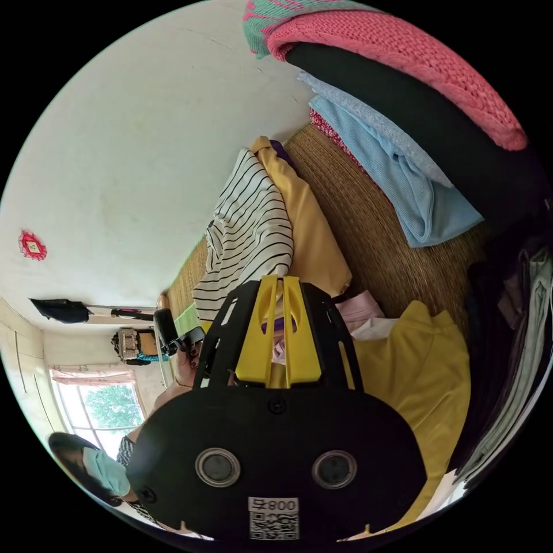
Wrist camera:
Q: If you stretched a string from point <234, 224> straight to point <246, 241>, how long would it be? No need to be exact.
A: 10 cm
Q: depth of the shirt at <247, 237>
No need to be exact.
A: 40 cm
Q: In this image, which is closer: point <384, 259> or point <208, 308>?
A: Point <384, 259>
